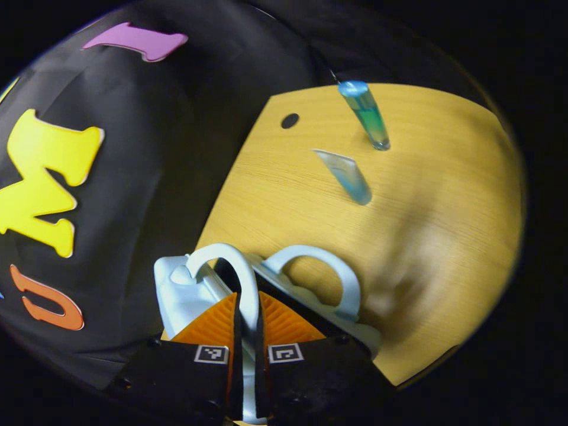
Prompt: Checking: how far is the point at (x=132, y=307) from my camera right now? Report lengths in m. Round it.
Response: approx. 0.33 metres

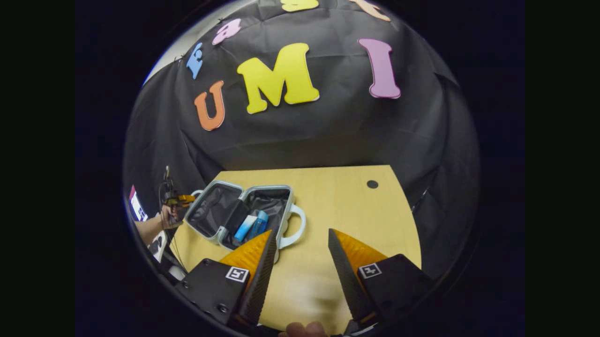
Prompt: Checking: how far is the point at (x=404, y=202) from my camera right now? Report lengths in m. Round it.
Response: approx. 0.49 metres

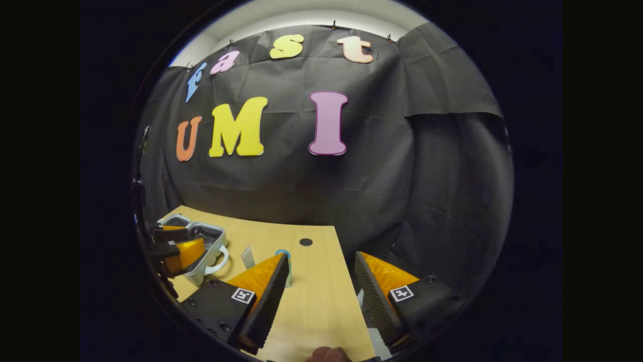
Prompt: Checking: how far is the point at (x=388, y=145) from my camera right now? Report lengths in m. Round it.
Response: approx. 0.74 metres

